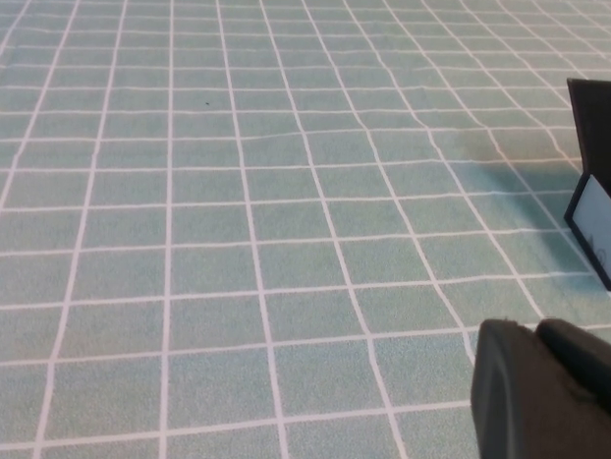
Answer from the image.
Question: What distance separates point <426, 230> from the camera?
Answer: 36.0 centimeters.

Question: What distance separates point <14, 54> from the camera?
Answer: 50.0 centimeters.

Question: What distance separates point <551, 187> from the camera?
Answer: 40.8 centimeters.

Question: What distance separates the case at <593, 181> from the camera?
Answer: 35.3 centimeters.

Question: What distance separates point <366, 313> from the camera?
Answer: 30.2 centimeters.

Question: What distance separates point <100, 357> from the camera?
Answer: 26.8 centimeters.

